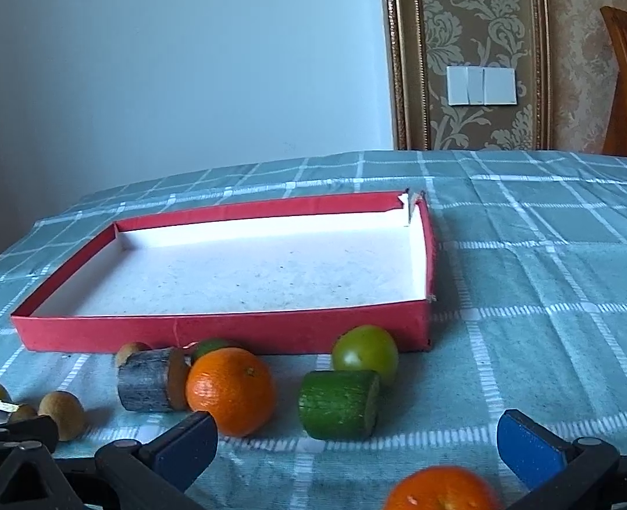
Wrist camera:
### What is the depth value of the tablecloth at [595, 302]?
10.3 in

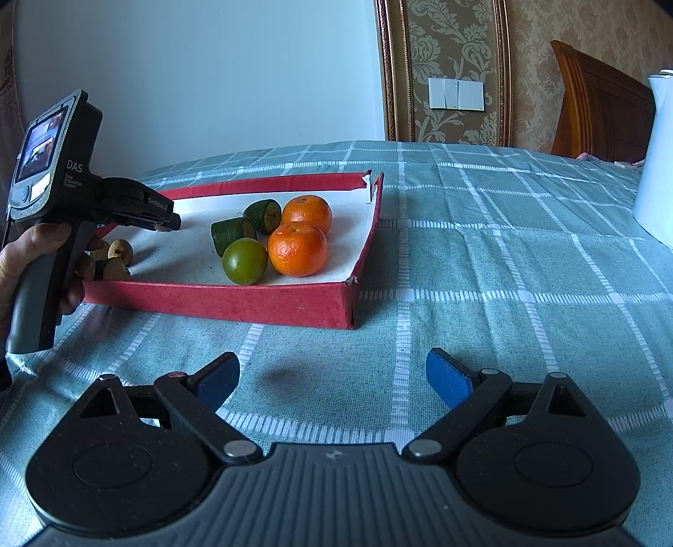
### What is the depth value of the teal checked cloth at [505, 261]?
8.9 in

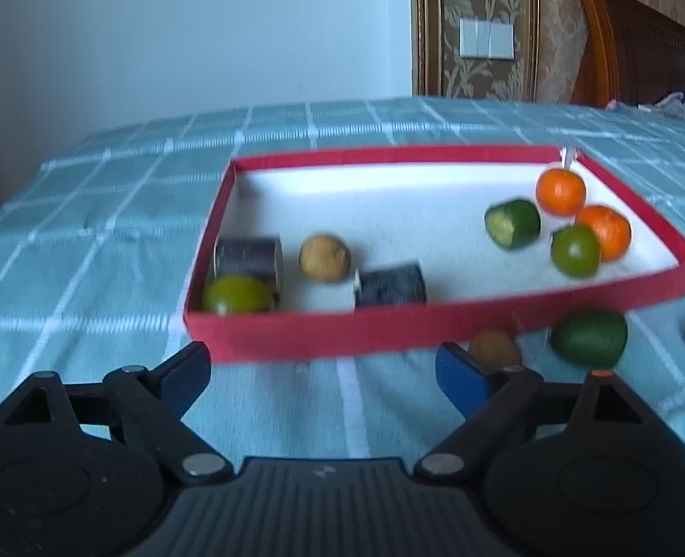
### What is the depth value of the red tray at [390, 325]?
7.0 in

